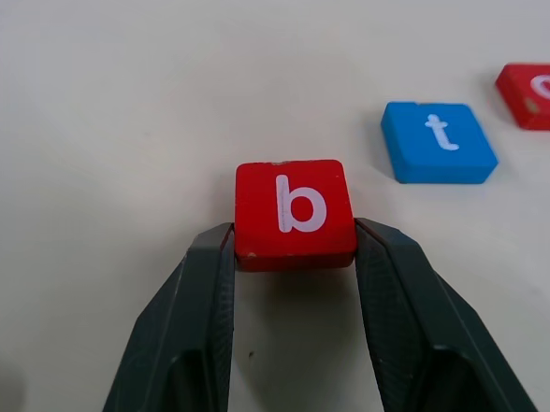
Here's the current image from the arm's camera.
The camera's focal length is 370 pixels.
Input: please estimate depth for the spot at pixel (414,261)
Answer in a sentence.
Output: Relative to the camera, the spot at pixel (414,261) sits at a depth of 7.1 cm.
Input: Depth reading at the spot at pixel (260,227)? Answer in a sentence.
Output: The distance from the camera to the spot at pixel (260,227) is 9.6 cm.
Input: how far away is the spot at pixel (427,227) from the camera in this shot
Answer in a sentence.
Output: Seen from the camera, the spot at pixel (427,227) lies at a depth of 11.3 cm.
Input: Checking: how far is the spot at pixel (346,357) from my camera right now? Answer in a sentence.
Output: The z-distance from the camera to the spot at pixel (346,357) is 9.1 cm.
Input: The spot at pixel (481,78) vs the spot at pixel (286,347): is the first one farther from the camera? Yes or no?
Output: Yes.
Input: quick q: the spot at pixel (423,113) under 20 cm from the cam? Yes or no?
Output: Yes.
